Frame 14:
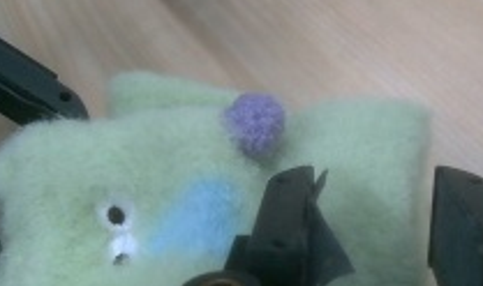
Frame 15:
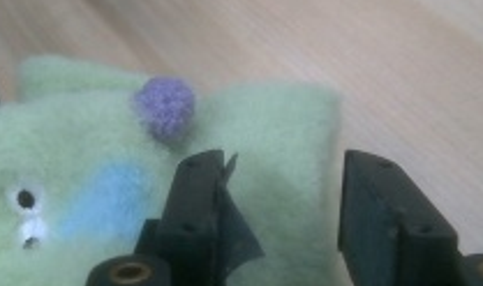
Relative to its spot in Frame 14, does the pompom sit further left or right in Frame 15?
Left.
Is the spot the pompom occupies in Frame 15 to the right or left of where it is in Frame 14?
Left.
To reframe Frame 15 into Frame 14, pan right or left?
Left.
